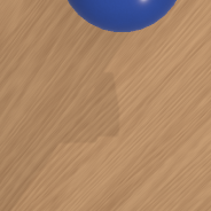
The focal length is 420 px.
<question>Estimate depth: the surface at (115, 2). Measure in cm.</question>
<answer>about 19.6 cm</answer>
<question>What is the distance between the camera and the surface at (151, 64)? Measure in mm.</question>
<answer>about 279 mm</answer>
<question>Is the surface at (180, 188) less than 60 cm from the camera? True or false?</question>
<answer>true</answer>
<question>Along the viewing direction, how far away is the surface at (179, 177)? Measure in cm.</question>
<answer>about 32.0 cm</answer>
